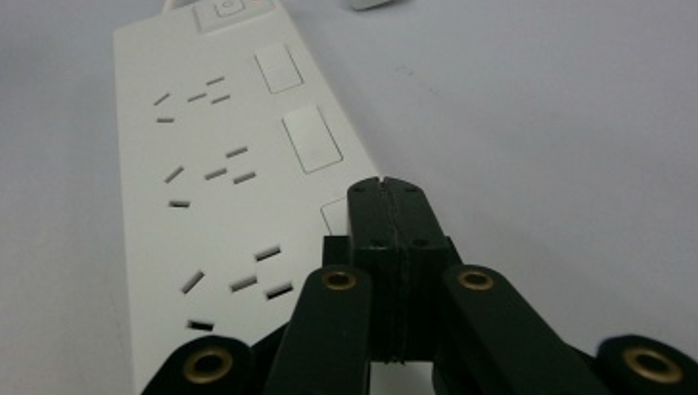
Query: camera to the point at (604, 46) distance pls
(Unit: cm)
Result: The point at (604, 46) is at a depth of 19.0 cm.
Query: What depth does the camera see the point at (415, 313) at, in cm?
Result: The depth of the point at (415, 313) is 7.8 cm.
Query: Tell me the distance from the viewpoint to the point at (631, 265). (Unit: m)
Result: Seen from the camera, the point at (631, 265) lies at a depth of 0.132 m.
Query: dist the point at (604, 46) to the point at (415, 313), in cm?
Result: The real-world distance between the point at (604, 46) and the point at (415, 313) is approximately 17.9 cm.
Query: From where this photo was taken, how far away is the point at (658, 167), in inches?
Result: Measured from the camera, the point at (658, 167) is 5.9 in away.
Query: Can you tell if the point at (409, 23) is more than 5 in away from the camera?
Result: yes
